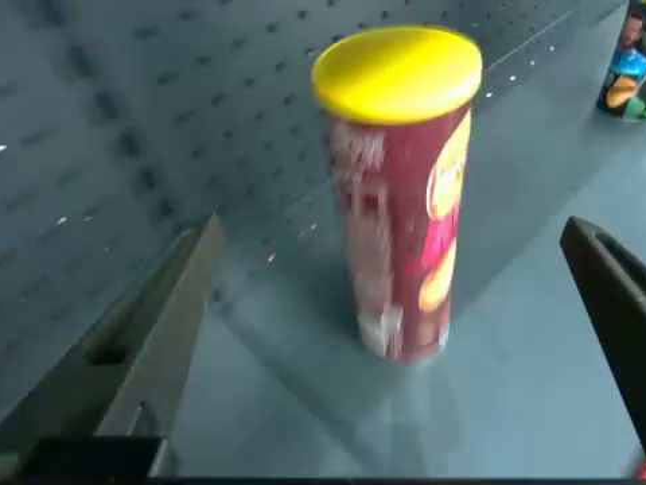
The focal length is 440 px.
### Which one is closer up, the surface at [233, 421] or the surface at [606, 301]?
The surface at [606, 301]

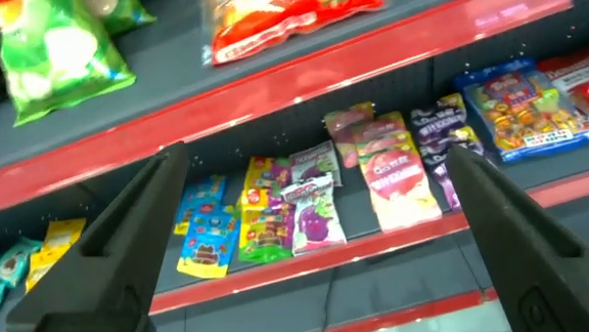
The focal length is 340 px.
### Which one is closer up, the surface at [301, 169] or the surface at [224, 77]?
The surface at [224, 77]

